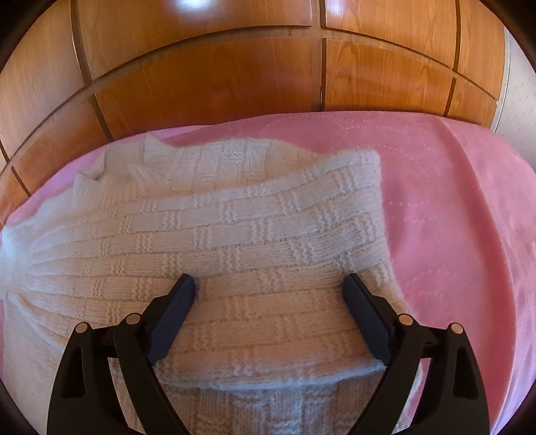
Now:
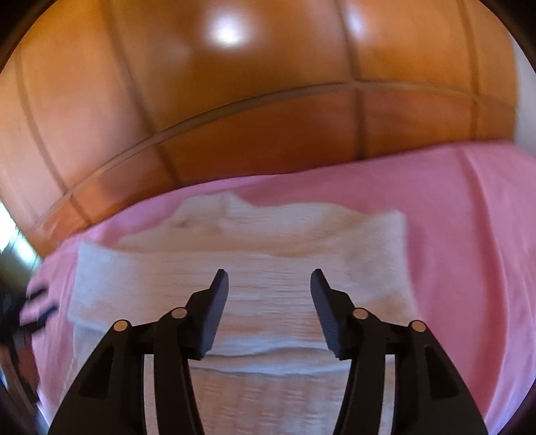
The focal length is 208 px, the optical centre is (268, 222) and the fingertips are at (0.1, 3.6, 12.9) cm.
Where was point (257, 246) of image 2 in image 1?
[172, 194]
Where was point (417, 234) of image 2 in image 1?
[392, 184]
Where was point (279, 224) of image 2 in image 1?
[201, 166]
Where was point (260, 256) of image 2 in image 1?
[174, 207]
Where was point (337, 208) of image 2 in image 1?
[283, 147]
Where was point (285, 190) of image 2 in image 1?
[221, 134]
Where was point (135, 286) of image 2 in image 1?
[57, 260]
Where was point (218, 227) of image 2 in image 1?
[129, 174]
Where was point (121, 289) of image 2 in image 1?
[43, 265]
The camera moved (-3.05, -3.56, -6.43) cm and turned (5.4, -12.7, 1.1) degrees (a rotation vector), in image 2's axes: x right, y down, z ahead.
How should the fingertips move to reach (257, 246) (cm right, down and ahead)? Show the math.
In image 1: (172, 194)
Lens distortion: too large to triangulate
Depth ~ 23.9 cm
Right of the camera = (x - centre x) * depth / focal length = (257 - 268) * 23.9 / 208 = -1.3 cm
Down from the camera = (y - centre y) * depth / focal length = (246 - 222) * 23.9 / 208 = 2.8 cm
Offset = (right, down, depth) - fingertips = (-1.3, 2.8, 23.9) - (0.1, 3.6, 12.9) = (-1.4, -0.8, 11.0) cm
If I closed now, would that point be between the fingertips? no
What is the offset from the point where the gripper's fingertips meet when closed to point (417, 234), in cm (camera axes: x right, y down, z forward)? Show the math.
In image 1: (392, 184)
Lens distortion: too large to triangulate
Depth ~ 20.9 cm
Right of the camera ~ 18.6 cm
Down from the camera ~ 1.5 cm
Offset = (right, down, depth) - fingertips = (18.6, 1.5, 20.9) - (0.1, 3.6, 12.9) = (18.5, -2.1, 8.0) cm
If I closed now, would that point be between the fingertips? no
